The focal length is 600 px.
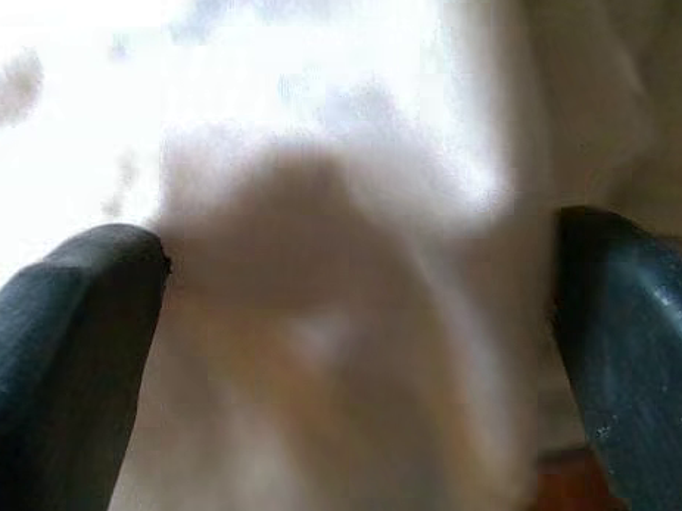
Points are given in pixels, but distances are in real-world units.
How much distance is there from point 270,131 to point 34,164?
1.78 inches

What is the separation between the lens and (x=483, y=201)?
7.8cm

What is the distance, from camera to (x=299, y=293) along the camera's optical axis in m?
0.10

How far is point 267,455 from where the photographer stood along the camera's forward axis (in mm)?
116

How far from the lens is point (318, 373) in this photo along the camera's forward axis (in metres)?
0.11

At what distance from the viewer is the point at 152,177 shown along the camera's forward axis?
3.65 inches

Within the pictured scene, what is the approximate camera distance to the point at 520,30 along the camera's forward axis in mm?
75

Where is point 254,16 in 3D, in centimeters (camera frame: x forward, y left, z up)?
(8.5, 1.2, 3.4)

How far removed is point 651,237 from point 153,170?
0.238ft

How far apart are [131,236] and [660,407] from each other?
0.240 ft

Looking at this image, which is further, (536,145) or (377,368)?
(377,368)

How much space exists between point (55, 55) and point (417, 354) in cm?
7.5

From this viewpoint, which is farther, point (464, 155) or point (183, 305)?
point (183, 305)

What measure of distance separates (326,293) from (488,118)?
3.8 centimetres

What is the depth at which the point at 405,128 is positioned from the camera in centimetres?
7.9

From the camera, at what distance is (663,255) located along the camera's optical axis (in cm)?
7.2

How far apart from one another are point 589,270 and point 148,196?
6.7cm

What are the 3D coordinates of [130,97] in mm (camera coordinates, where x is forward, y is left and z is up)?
(92, 33, 24)

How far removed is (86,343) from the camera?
68 mm

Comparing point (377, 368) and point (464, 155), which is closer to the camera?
point (464, 155)

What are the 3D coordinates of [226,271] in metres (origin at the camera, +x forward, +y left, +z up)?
(0.095, 0.019, -0.003)
